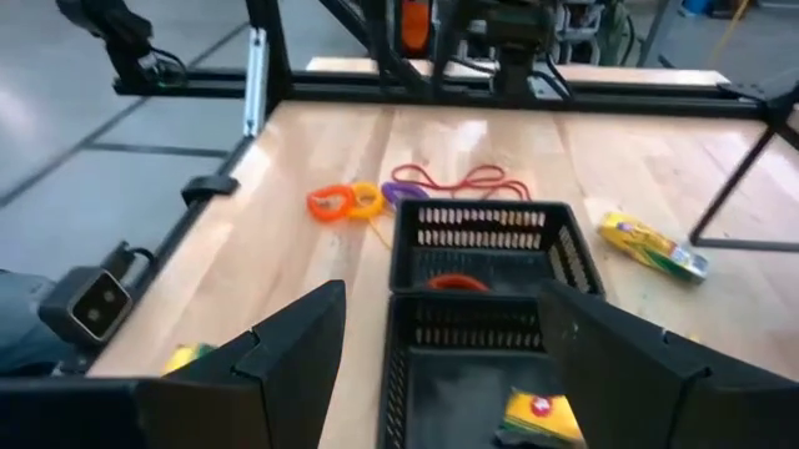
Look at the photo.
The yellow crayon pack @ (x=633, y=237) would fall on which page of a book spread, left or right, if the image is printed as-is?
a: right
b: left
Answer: a: right
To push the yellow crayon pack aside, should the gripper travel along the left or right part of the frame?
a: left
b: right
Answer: b: right
